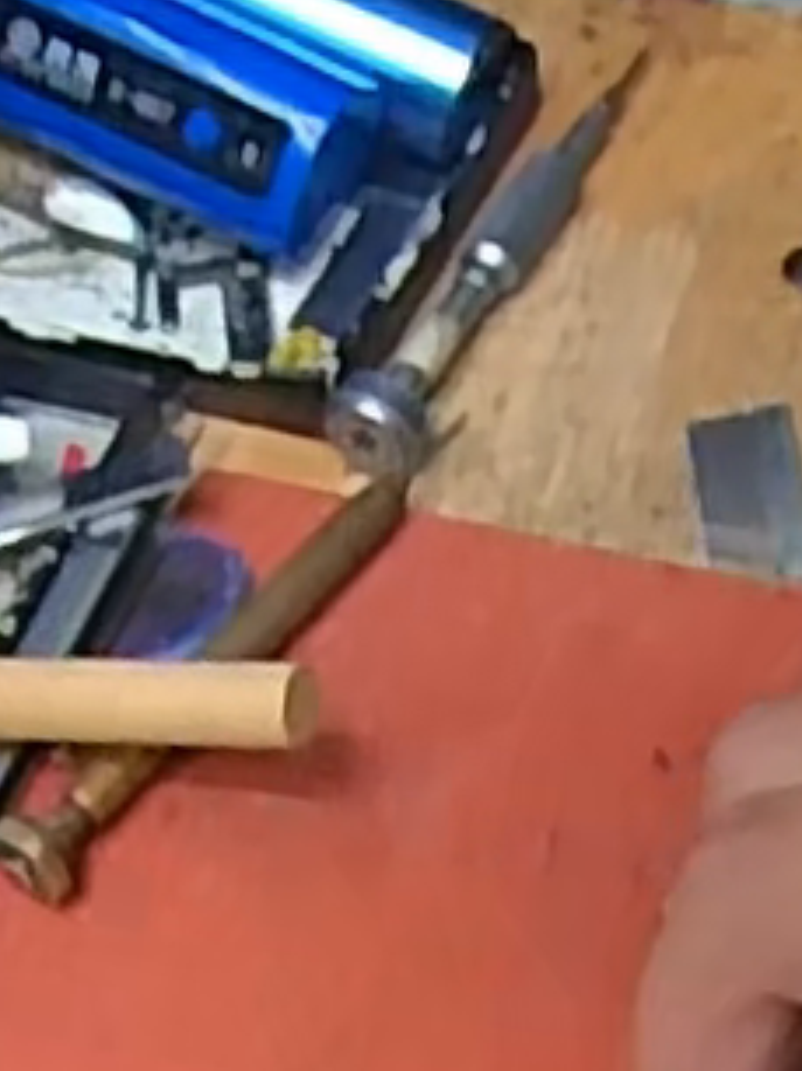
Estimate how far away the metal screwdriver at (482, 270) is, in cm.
41.8
